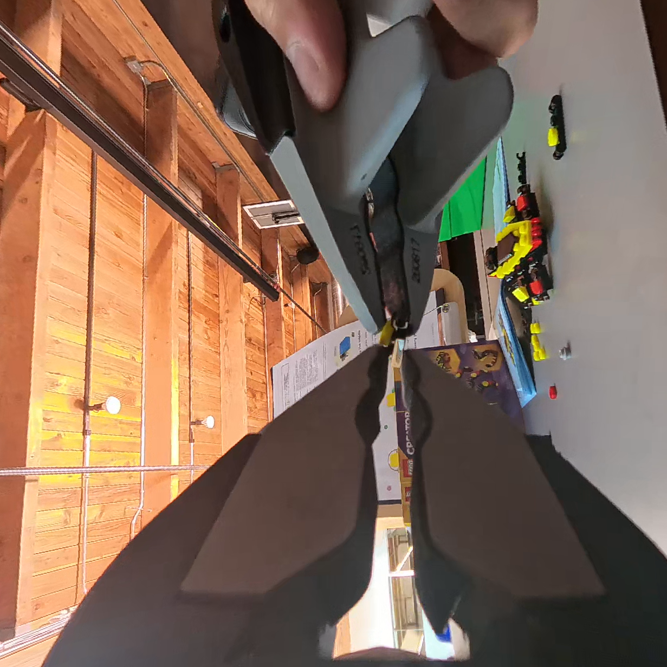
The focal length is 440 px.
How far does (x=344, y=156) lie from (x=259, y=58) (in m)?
0.04

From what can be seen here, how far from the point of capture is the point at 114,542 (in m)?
3.40

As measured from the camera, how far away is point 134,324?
13.584 feet

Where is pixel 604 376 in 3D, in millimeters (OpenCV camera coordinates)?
(128, 21, 184)

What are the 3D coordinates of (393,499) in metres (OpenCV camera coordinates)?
(0.088, 0.235, 0.571)

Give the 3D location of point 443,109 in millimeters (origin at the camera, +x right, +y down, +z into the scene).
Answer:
(38, -69, 147)

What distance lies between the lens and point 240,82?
155 mm

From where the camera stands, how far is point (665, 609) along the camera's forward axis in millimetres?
51

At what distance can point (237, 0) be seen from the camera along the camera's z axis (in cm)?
15.1

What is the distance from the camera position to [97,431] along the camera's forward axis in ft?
11.49

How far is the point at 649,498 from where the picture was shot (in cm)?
14.1

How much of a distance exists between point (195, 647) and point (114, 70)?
5.47 meters

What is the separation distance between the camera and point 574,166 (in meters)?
0.21

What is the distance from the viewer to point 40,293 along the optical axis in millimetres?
3020
